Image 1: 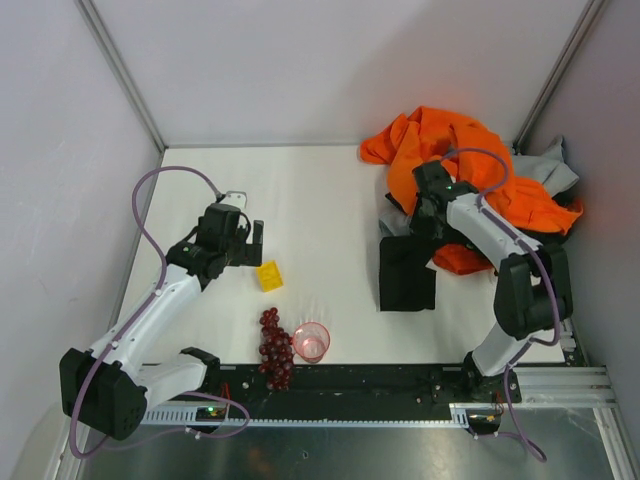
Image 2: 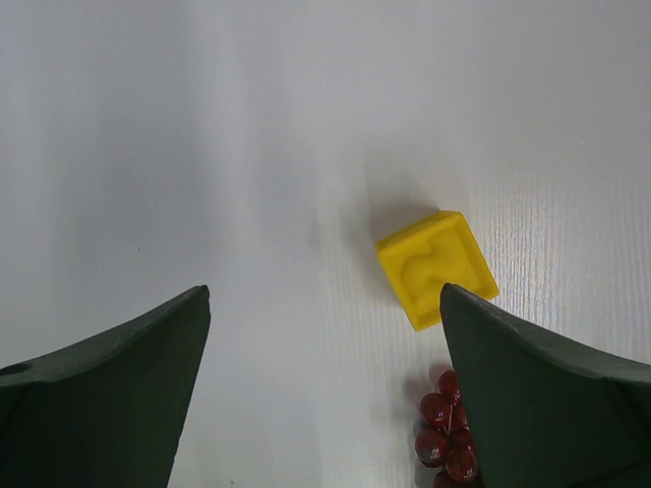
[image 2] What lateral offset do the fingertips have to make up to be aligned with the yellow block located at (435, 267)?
64 millimetres to the right
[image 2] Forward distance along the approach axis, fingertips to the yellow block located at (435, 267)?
Roughly 56 millimetres
